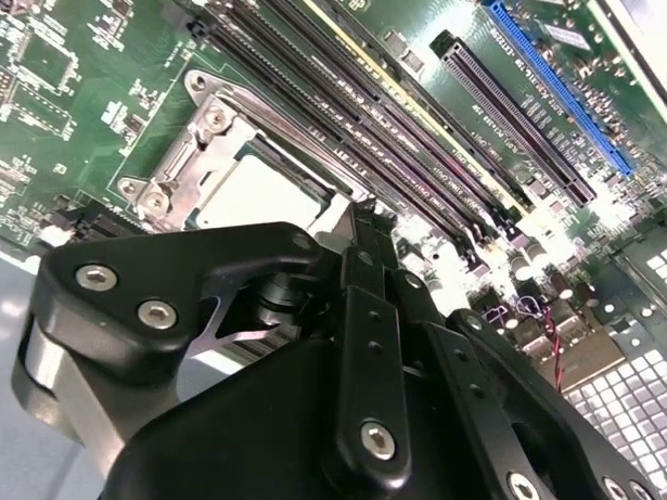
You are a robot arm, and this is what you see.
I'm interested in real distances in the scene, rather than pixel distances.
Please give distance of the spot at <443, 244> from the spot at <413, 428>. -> 13.2 cm
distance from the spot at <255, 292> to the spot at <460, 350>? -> 5.2 cm
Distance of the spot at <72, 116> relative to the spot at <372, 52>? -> 11.6 cm
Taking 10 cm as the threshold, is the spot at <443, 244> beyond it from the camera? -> yep
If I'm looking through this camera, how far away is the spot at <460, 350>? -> 9.5 cm
